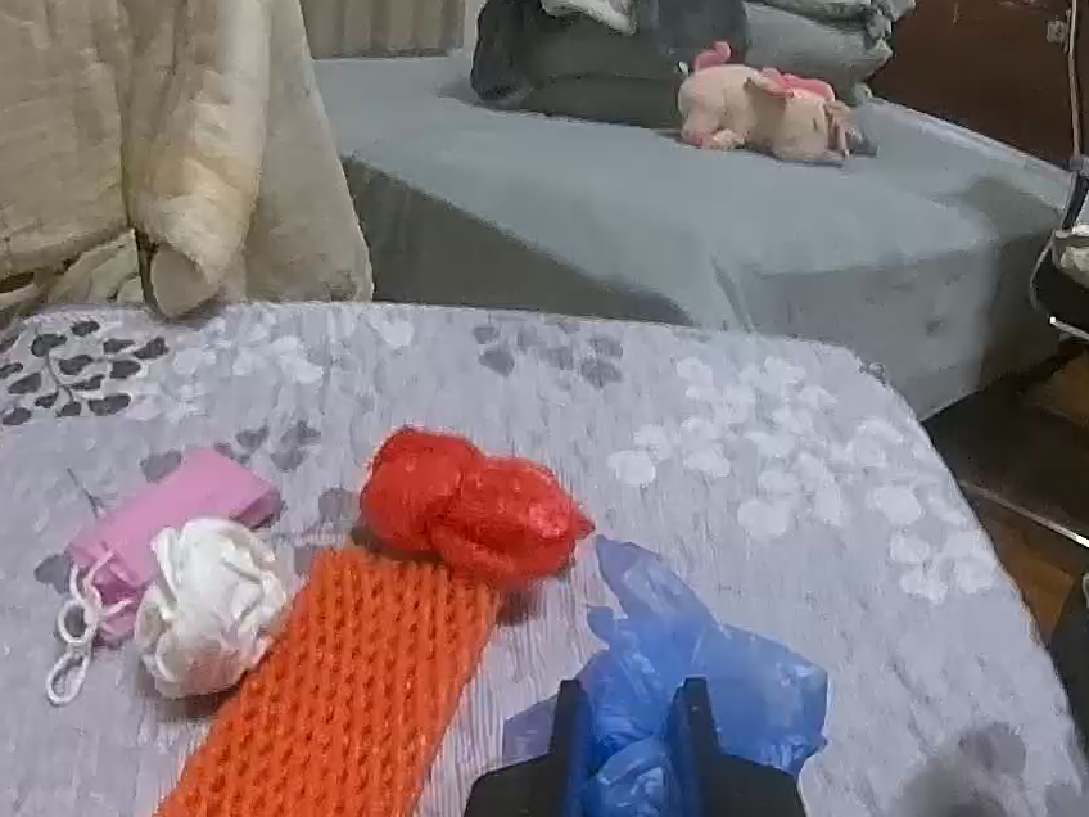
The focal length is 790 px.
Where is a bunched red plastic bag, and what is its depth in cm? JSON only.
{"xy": [468, 505], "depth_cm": 26.5}
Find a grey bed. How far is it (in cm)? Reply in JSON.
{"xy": [694, 219], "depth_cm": 78.7}
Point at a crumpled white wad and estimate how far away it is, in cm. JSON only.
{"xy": [207, 609], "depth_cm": 20.1}
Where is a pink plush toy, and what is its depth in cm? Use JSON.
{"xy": [767, 109], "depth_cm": 117.4}
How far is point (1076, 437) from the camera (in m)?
1.552
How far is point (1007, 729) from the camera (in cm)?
24.9
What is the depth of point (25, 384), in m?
0.343
